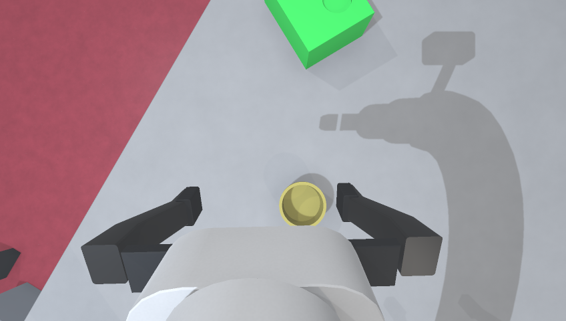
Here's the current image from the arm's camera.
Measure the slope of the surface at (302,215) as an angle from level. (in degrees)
0 deg
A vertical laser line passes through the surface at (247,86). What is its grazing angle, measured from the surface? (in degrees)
90 deg
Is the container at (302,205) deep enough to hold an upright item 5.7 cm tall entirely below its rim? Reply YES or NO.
NO
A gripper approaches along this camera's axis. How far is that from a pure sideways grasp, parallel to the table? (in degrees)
88 deg
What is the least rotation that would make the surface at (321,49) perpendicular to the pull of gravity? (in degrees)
90 deg
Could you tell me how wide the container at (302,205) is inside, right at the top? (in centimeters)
6.3 cm
